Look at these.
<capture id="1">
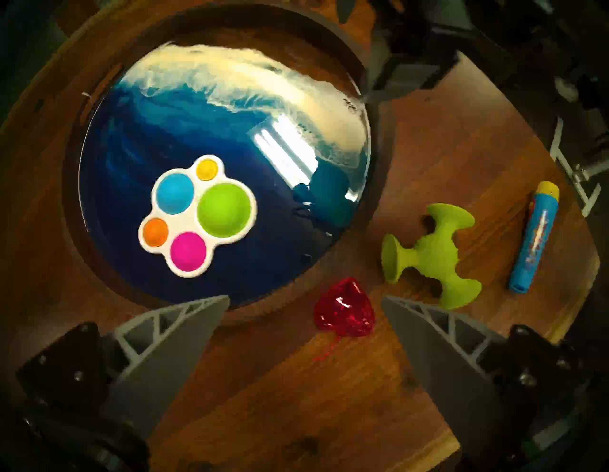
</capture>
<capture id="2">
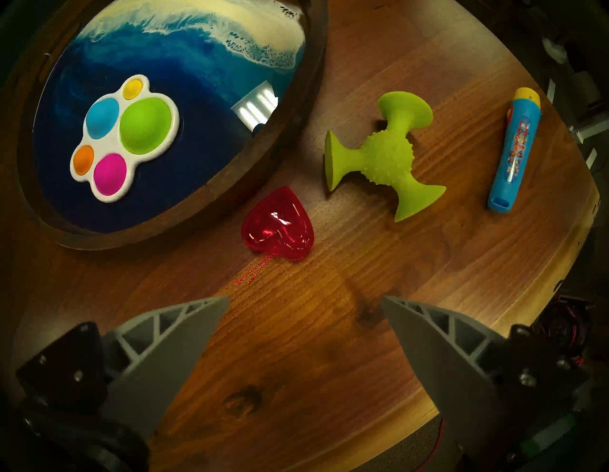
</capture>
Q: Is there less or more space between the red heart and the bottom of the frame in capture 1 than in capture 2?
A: Less.
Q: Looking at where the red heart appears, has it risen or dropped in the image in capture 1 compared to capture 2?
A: Dropped.
